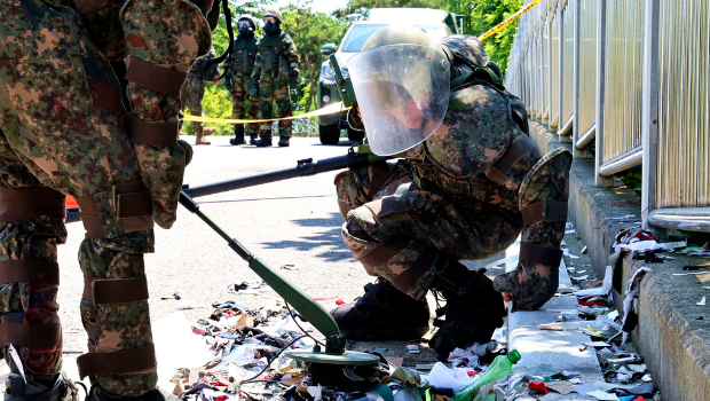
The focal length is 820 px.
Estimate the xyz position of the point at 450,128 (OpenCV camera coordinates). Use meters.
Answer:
(0.35, -0.27, 3.05)

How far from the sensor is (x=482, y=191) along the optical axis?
3.28 m

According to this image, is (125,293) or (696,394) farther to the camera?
(125,293)

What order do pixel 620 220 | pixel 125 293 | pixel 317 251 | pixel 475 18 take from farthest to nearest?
pixel 475 18, pixel 317 251, pixel 620 220, pixel 125 293

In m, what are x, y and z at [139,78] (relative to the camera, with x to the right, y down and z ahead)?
(-0.61, -0.34, 2.32)

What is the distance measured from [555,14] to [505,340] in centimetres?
500

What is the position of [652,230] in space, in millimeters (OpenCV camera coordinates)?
(1083, 111, 2996)

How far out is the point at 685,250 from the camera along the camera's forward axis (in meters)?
2.78

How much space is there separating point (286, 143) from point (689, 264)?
11.4 metres

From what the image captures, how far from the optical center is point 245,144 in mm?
14414

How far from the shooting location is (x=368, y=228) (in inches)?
126

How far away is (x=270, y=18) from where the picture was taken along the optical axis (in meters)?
13.8

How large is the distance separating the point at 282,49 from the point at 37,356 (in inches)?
476

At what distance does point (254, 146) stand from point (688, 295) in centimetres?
1225

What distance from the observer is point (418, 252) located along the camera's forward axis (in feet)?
10.4

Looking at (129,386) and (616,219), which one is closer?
(129,386)

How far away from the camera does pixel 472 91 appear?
3096mm

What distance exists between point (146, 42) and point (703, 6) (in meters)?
1.62

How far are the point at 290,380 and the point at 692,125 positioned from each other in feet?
5.15

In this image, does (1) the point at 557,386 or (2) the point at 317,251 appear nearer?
(1) the point at 557,386

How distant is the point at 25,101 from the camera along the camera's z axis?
2.29 metres

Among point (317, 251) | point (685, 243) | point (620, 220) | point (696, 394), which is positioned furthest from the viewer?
point (317, 251)

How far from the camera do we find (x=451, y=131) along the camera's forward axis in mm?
3047
